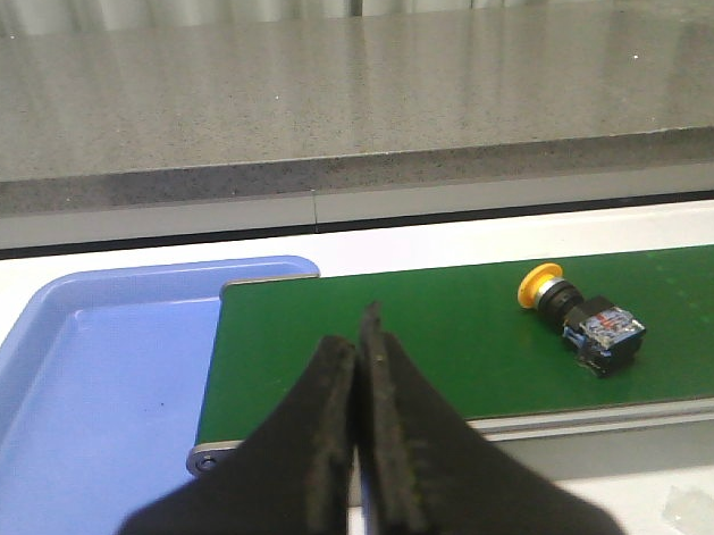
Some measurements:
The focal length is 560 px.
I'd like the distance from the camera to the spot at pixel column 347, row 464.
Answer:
9.1 centimeters
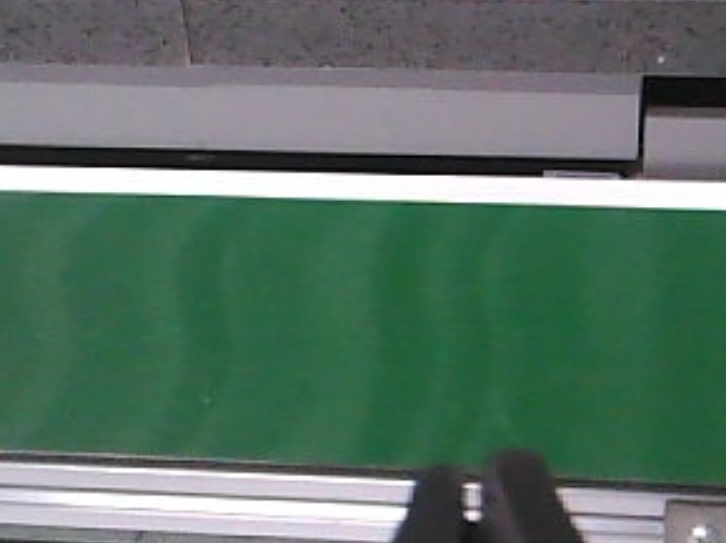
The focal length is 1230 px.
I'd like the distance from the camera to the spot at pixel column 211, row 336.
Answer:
36.4 centimeters
